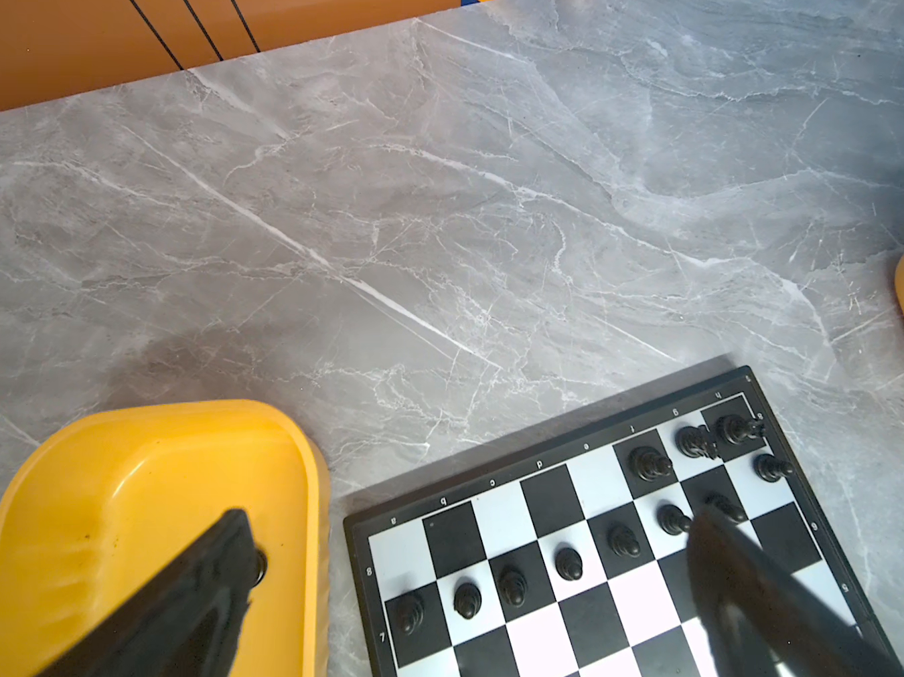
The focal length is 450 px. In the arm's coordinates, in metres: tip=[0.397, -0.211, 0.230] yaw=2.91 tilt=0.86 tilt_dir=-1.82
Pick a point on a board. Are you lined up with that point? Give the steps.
Board: pixel (611, 627)
Going straight down, the gripper lands at: (463, 499)
Offset right in the image ≈ 0.085 m
Offset up in the image ≈ -0.062 m
Image right, in the arm's axes = (cos(yaw), sin(yaw)) = (cos(2.91), sin(2.91)) = (-0.973, 0.230)
Image up, in the arm's axes = (-sin(yaw), cos(yaw)) = (-0.230, -0.973)
Move = offset right × image right + offset up × image up = 0.085 × (-0.973, 0.230) + (-0.062) × (-0.230, -0.973) = (-0.068, 0.080) m
Goal = tip + move = (0.397, -0.211) + (-0.068, 0.080) = (0.329, -0.131) m
Distance to move = √((-0.068)² + 0.080²) = 0.105 m
Lined up (within 0.02 m)? 0.105 ≥ 0.02, so no
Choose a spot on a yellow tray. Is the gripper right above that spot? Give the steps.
Yellow tray: pixel (137, 476)
Going straight down, the gripper lands at: (463, 499)
Offset right in the image ≈ -0.209 m
Offset up in the image ≈ 0.013 m
Image right, in the arm's axes = (cos(yaw), sin(yaw)) = (cos(2.91), sin(2.91)) = (-0.973, 0.230)
Image up, in the arm's axes = (-sin(yaw), cos(yaw)) = (-0.230, -0.973)
Move = offset right × image right + offset up × image up = -0.209 × (-0.973, 0.230) + 0.013 × (-0.230, -0.973) = (0.200, -0.061) m
Goal = tip + move = (0.397, -0.211) + (0.200, -0.061) = (0.597, -0.272) m
Distance to move = √(0.200² + (-0.061)²) = 0.209 m
Lined up (within 0.02 m)? 0.209 ≥ 0.02, so no
